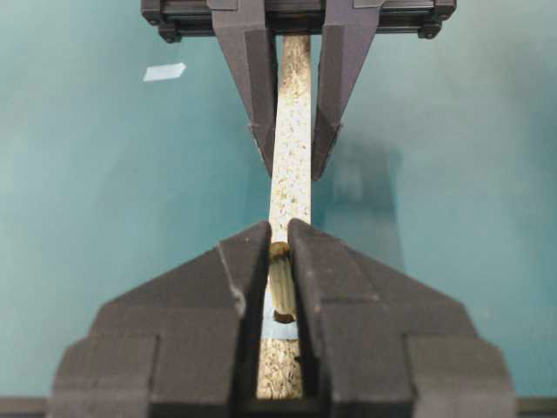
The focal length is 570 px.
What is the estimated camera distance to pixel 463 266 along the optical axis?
11.27 inches

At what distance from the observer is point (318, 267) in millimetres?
112

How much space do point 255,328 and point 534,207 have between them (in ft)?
0.77

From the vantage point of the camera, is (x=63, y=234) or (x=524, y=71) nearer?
(x=63, y=234)

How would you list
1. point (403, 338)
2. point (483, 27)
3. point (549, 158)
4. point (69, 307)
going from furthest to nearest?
point (483, 27)
point (549, 158)
point (69, 307)
point (403, 338)

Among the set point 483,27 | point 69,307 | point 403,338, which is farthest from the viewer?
point 483,27

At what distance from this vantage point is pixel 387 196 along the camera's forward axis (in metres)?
0.32

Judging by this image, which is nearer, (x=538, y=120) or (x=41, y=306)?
(x=41, y=306)

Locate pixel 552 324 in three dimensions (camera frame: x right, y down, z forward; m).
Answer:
(0.128, 0.050, 0.262)

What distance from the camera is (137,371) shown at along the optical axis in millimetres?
79

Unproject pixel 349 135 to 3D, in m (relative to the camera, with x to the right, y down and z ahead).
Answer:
(0.047, -0.052, 0.361)

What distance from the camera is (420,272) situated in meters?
0.28

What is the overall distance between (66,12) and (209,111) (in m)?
0.18

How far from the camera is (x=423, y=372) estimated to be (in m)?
0.08

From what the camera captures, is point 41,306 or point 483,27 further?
point 483,27

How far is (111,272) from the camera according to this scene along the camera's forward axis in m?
0.28

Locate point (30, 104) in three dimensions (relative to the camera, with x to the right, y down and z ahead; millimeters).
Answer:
(-164, -74, 377)

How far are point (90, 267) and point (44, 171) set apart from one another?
8.3 centimetres

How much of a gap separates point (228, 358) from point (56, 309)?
0.21 metres

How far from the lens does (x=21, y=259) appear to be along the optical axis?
0.949 feet

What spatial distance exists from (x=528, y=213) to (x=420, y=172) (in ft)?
0.21

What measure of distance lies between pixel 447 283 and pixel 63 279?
0.625 ft

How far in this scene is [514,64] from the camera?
1.313 feet
